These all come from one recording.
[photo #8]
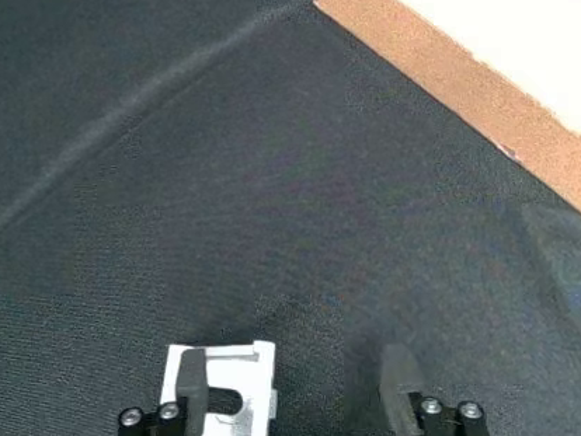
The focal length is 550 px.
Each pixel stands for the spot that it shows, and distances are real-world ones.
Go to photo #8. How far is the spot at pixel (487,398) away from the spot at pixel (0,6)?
Between the spot at pixel (487,398) and the spot at pixel (0,6), the distance is 28.4 centimeters.
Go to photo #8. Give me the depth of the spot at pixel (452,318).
Measured from the camera, the spot at pixel (452,318) is 22.1 centimeters away.
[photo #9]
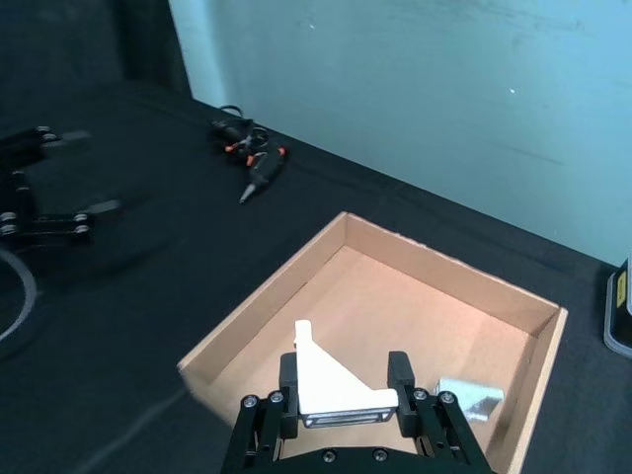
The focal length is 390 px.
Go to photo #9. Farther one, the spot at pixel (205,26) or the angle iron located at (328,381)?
Ranking the spot at pixel (205,26) and the angle iron located at (328,381) by depth, the farther comes out as the spot at pixel (205,26).
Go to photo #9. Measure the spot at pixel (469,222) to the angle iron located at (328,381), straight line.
A string stretched from the spot at pixel (469,222) to the angle iron located at (328,381) would measure 33.4 centimeters.
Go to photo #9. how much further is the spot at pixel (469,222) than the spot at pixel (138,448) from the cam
The depth gap between the spot at pixel (138,448) and the farther spot at pixel (469,222) is 17.5 centimeters.
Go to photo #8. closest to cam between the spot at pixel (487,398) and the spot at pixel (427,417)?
Of the two, the spot at pixel (487,398) and the spot at pixel (427,417), the one nearest the camera is the spot at pixel (427,417).
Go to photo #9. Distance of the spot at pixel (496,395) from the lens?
The camera sees the spot at pixel (496,395) at a depth of 24.3 centimeters.
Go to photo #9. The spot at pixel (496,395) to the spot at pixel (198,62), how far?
The segment joining the spot at pixel (496,395) and the spot at pixel (198,62) has a length of 101.9 centimeters.
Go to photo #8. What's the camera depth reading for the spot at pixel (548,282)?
The spot at pixel (548,282) sits 22.8 centimeters from the camera.
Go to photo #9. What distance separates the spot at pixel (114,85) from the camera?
Relative to the camera, the spot at pixel (114,85) sits at a depth of 70.3 centimeters.
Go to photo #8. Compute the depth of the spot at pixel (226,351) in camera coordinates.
The scene depth at the spot at pixel (226,351) is 17.7 centimeters.
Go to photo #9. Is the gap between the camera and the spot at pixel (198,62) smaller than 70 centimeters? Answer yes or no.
no
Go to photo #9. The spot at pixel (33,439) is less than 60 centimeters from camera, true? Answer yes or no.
yes
